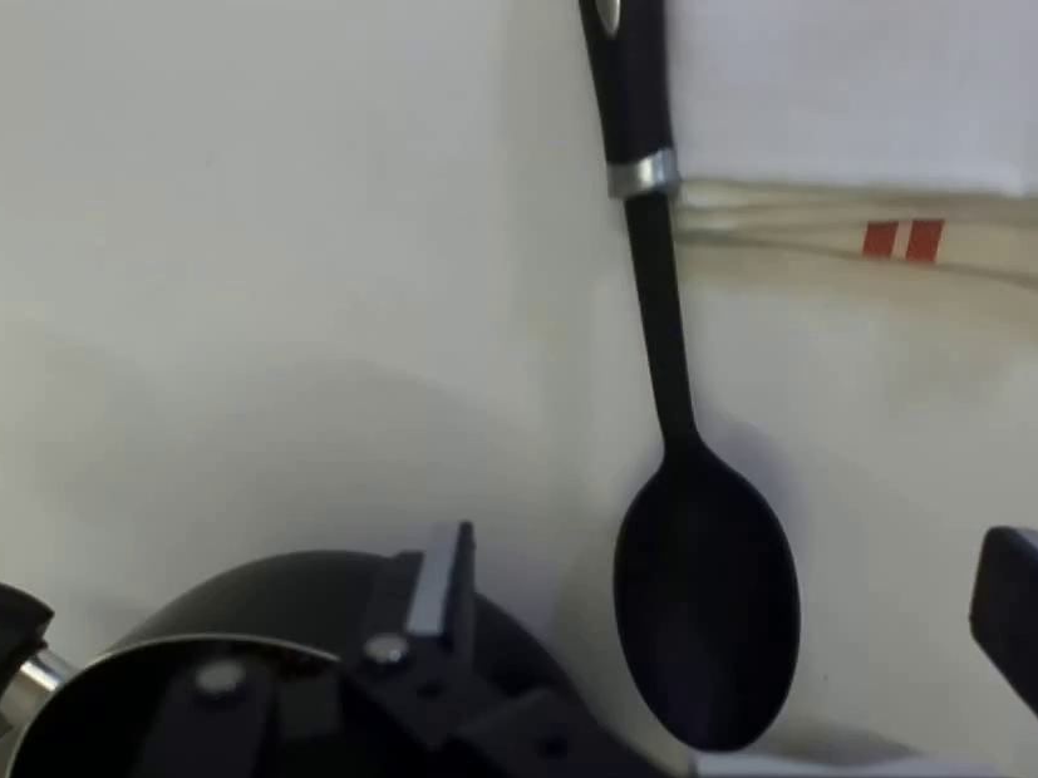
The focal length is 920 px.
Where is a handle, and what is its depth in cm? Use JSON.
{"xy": [628, 52], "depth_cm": 31.2}
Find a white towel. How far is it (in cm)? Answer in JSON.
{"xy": [952, 133], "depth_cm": 30.2}
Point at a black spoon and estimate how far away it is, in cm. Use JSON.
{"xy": [706, 579], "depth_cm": 37.1}
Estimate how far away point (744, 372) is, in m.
0.353
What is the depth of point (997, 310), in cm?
32.8
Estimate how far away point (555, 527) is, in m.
0.388
